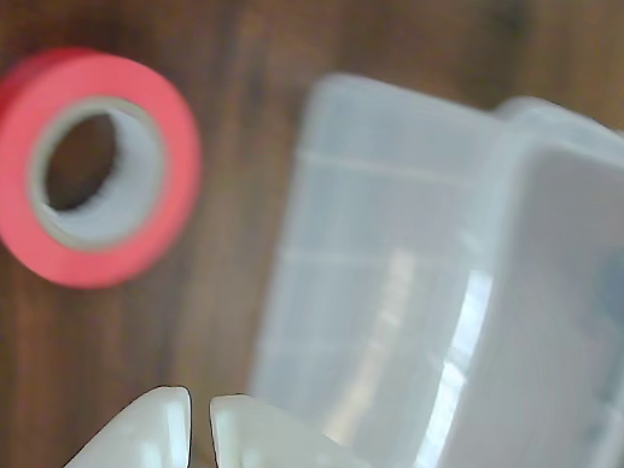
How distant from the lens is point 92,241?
0.513 feet

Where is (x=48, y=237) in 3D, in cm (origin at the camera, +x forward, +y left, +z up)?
(14.4, 7.5, -0.1)

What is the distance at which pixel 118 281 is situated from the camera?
0.182 metres

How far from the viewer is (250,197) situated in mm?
207

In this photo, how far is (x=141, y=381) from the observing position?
0.198 m

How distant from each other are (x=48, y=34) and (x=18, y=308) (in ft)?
0.300

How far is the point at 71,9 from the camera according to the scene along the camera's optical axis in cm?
15.1

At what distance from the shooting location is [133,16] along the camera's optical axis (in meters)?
0.163

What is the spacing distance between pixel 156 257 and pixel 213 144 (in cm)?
4.5

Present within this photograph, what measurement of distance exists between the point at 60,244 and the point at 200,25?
0.089m

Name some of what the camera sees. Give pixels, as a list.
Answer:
- tape (88,165)
- box (476,322)

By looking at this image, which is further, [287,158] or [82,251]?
[287,158]

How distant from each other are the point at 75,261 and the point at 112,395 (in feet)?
0.218

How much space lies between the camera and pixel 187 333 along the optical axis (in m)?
0.205

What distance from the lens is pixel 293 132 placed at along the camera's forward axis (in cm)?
21.0

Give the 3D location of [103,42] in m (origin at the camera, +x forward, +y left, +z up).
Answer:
(0.160, 0.067, 0.062)
